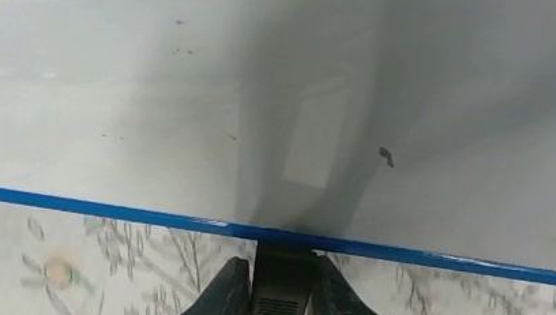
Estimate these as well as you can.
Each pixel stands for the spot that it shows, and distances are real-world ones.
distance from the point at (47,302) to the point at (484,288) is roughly 126 millimeters
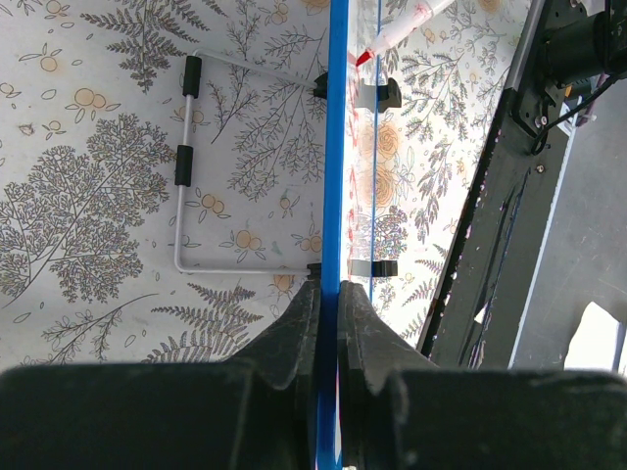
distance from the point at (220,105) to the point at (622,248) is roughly 589 millimeters
